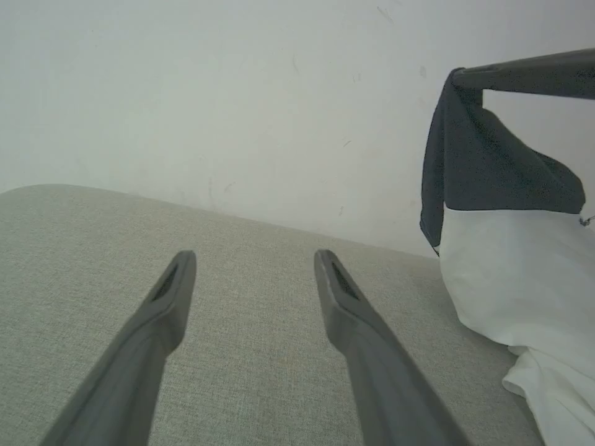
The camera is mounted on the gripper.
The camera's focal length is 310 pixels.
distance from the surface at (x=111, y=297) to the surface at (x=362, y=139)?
The surface at (x=111, y=297) and the surface at (x=362, y=139) sit about 0.455 m from each other.
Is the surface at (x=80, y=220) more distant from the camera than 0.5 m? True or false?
false
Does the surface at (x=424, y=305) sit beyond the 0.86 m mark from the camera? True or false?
false
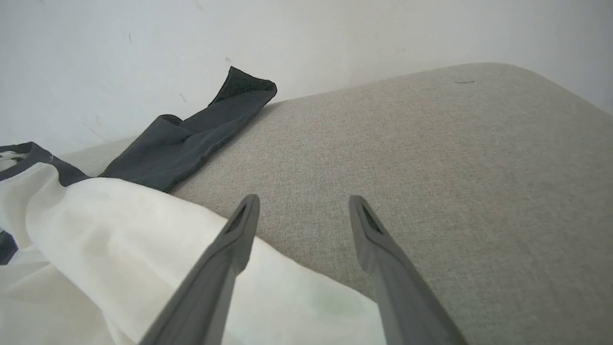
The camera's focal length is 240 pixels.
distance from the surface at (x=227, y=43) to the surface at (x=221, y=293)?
The surface at (x=227, y=43) and the surface at (x=221, y=293) sit about 0.442 m from each other.
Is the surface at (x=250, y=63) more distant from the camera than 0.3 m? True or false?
true
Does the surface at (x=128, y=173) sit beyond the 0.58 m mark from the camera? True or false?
false
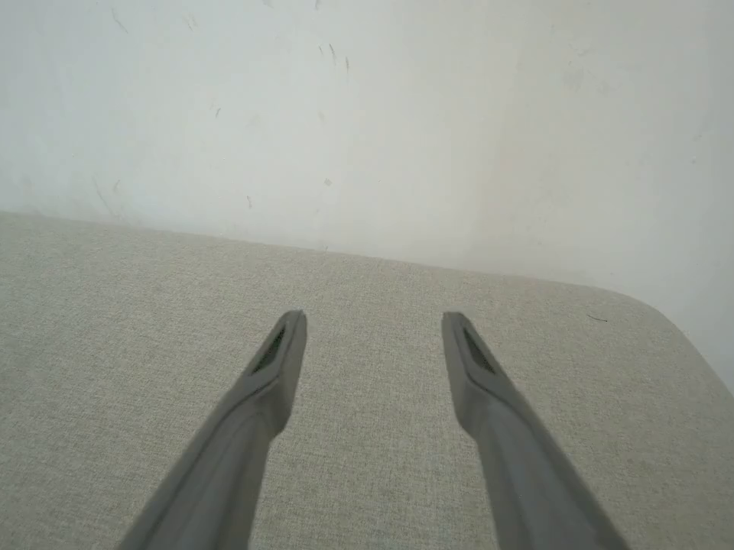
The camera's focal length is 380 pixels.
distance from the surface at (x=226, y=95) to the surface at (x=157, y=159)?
The surface at (x=226, y=95) and the surface at (x=157, y=159) sit about 0.160 m from each other.
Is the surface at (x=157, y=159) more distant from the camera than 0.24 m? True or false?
true
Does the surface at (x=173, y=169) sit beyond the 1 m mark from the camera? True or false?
false
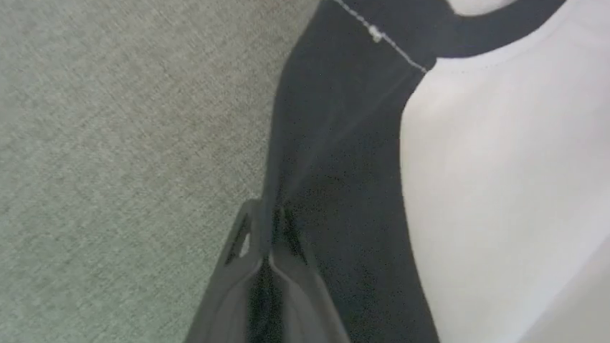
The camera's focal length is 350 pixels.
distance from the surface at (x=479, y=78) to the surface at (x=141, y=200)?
The surface at (x=479, y=78) and the surface at (x=141, y=200) sit about 0.147 m from each other.
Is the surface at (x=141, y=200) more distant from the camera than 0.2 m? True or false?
false
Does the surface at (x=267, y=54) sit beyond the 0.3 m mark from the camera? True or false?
false
